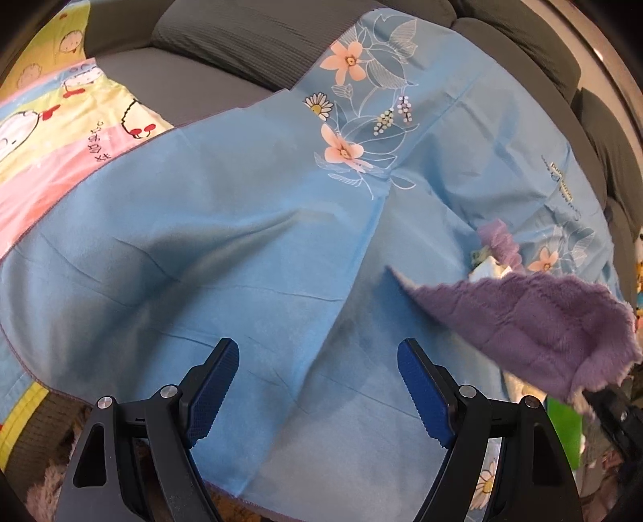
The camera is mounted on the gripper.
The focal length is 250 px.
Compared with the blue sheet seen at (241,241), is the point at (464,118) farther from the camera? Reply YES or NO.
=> YES
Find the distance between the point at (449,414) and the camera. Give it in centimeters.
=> It's 6.2cm away.
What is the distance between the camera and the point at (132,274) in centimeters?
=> It's roughly 11.3cm from the lens.
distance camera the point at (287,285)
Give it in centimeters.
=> Depth: 16.9cm.
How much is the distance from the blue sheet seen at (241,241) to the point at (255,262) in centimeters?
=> It comes to 2.2cm.
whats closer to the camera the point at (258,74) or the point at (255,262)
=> The point at (255,262) is the nearer one.
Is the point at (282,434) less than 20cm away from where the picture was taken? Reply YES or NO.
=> YES
